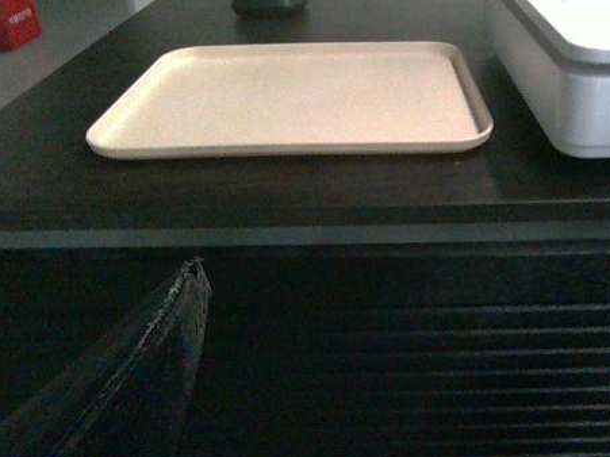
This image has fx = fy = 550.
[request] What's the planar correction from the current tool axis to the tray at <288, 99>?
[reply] left: 8.7 cm, down: 12.7 cm
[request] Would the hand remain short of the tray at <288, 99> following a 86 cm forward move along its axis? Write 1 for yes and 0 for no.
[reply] 0
